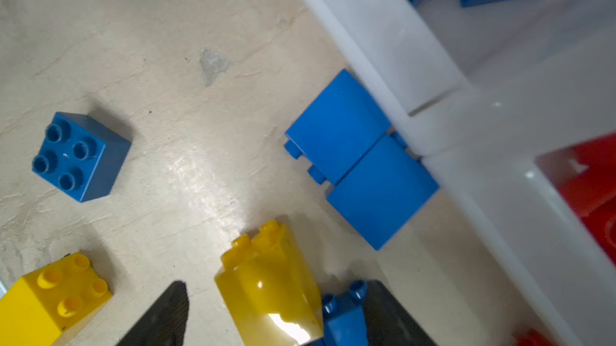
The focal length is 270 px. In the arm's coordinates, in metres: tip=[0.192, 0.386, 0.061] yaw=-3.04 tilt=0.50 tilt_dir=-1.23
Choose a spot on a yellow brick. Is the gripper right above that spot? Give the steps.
Yellow brick: pixel (270, 296)
Spot straight below the gripper: (279, 276)
Gap right in the picture ≈ -0.004 m
Gap up in the picture ≈ -0.008 m
Picture right, in the arm's axes = (cos(yaw), sin(yaw)) = (cos(-3.04), sin(-3.04)) = (-0.995, -0.101)
Picture up, in the arm's axes = (-sin(yaw), cos(yaw)) = (0.101, -0.995)
Move = gap right * picture right + gap up * picture up = -0.004 * (-0.995, -0.101) + (-0.008) * (0.101, -0.995) = (0.003, 0.008) m
New position = tip + move = (0.192, 0.386) + (0.003, 0.008) = (0.195, 0.394) m
Distance to move = sqrt(0.003^2 + 0.008^2) = 0.009 m
Lined up (within 0.02 m)? 0.009 < 0.02, so yes
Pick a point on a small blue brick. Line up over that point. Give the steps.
Small blue brick: pixel (347, 325)
Spot straight below the gripper: (279, 276)
Gap right in the picture ≈ 0.030 m
Gap up in the picture ≈ -0.026 m
Picture right, in the arm's axes = (cos(yaw), sin(yaw)) = (cos(-3.04), sin(-3.04)) = (-0.995, -0.101)
Picture up, in the arm's axes = (-sin(yaw), cos(yaw)) = (0.101, -0.995)
Move = gap right * picture right + gap up * picture up = 0.030 * (-0.995, -0.101) + (-0.026) * (0.101, -0.995) = (-0.032, 0.023) m
New position = tip + move = (0.192, 0.386) + (-0.032, 0.023) = (0.160, 0.409) m
Distance to move = sqrt((-0.032)^2 + 0.023^2) = 0.039 m
Lined up to begin with (within 0.02 m)? 0.039 >= 0.02, so no
